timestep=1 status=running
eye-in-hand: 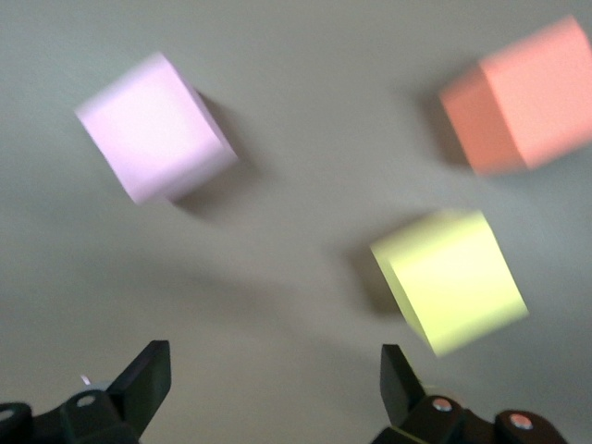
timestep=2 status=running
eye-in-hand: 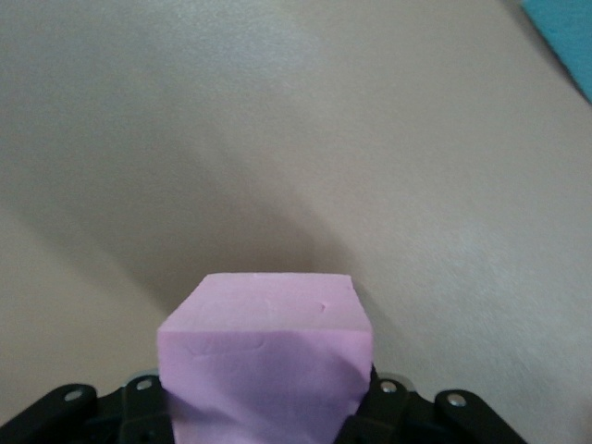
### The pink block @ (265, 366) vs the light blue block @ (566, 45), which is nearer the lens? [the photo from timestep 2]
the pink block

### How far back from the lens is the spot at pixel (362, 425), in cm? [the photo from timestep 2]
8.8 centimetres

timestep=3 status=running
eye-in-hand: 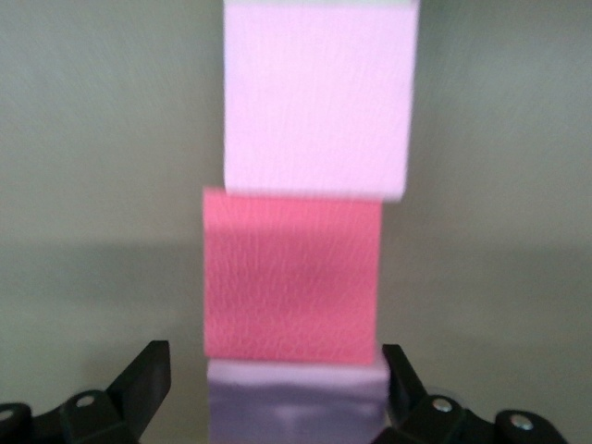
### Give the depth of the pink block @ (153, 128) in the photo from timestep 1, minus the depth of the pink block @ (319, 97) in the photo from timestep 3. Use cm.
9.3 centimetres

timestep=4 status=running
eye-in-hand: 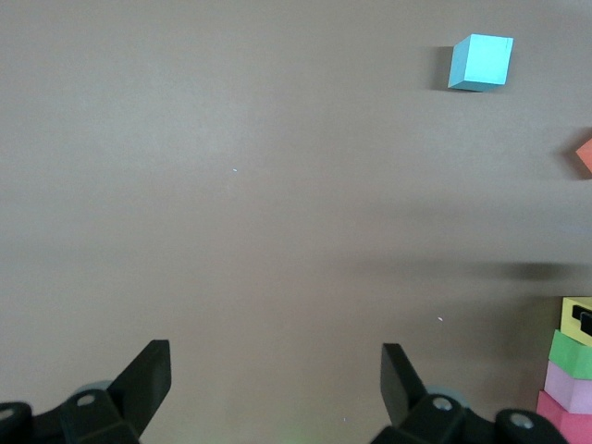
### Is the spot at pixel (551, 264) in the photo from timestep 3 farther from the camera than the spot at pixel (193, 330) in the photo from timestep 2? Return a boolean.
true

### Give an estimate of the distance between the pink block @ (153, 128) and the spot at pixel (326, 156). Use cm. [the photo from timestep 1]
12.2 centimetres

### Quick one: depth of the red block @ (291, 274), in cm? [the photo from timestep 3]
12.4 centimetres

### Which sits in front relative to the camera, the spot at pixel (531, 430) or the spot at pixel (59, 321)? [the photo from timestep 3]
the spot at pixel (531, 430)

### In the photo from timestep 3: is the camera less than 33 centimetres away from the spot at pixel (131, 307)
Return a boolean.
true

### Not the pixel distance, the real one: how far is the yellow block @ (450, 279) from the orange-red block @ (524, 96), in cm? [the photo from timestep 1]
11.5 centimetres

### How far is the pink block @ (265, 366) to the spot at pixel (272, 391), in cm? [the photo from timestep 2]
0.9 centimetres

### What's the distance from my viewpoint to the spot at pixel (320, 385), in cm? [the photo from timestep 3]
13.0 centimetres

